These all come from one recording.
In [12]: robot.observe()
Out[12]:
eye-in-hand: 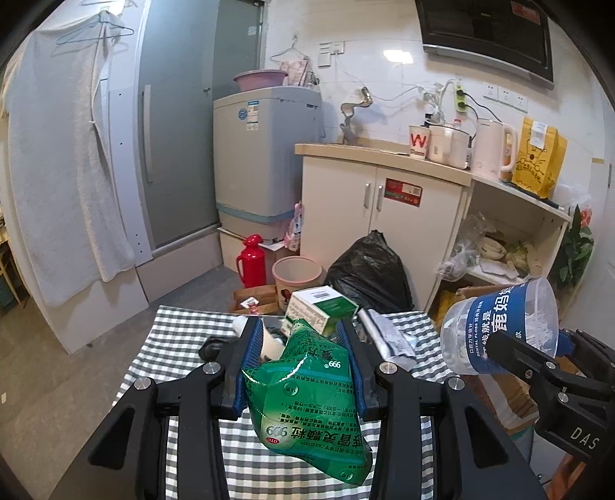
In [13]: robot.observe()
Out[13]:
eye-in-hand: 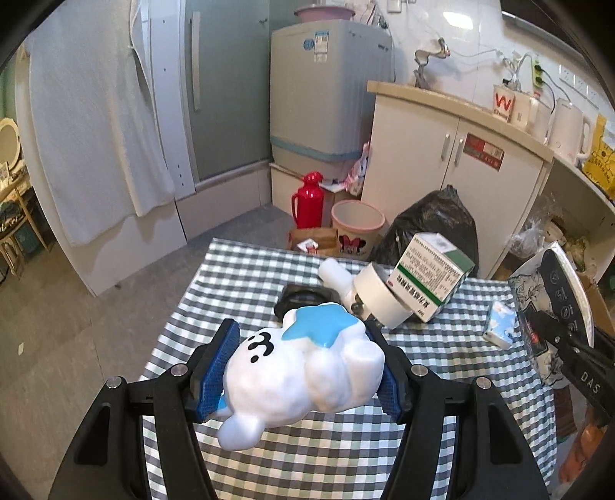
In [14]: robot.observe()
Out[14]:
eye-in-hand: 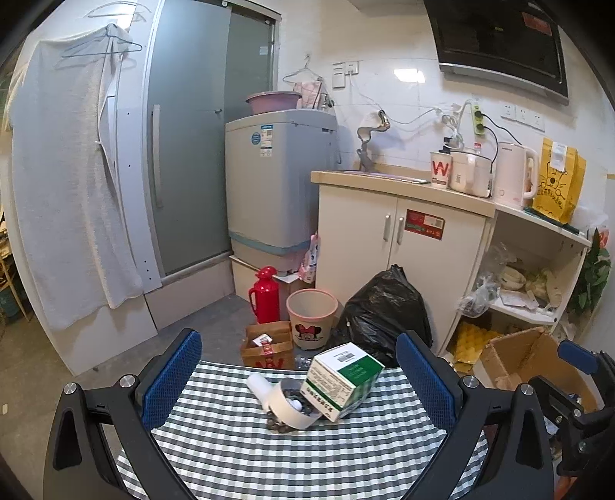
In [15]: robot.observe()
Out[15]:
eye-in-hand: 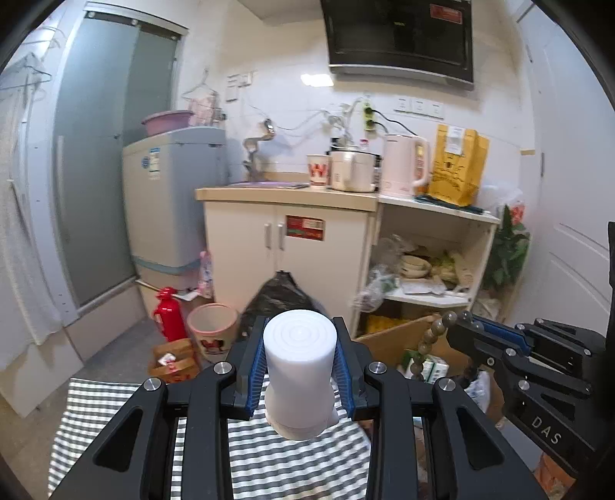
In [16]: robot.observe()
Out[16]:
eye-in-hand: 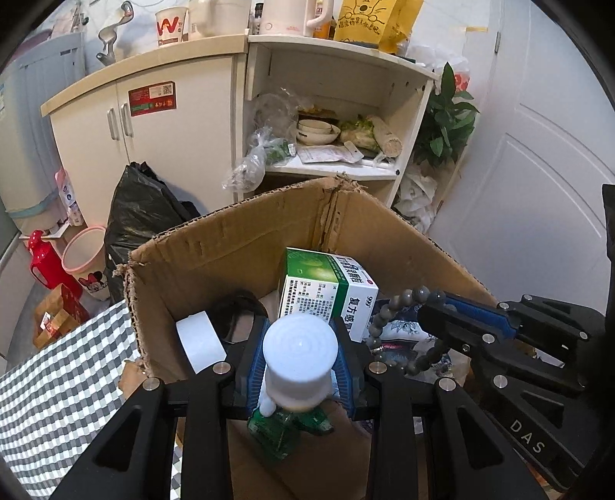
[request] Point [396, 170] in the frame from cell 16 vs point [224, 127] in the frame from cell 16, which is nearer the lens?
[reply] point [224, 127] in the frame from cell 16
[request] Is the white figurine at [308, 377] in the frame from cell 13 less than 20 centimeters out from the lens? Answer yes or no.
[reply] yes
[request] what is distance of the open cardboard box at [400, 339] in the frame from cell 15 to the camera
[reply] 42.1 centimeters
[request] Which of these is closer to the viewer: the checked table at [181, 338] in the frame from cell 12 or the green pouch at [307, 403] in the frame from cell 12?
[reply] the green pouch
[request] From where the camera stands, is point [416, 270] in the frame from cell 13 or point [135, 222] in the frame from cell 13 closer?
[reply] point [416, 270] in the frame from cell 13
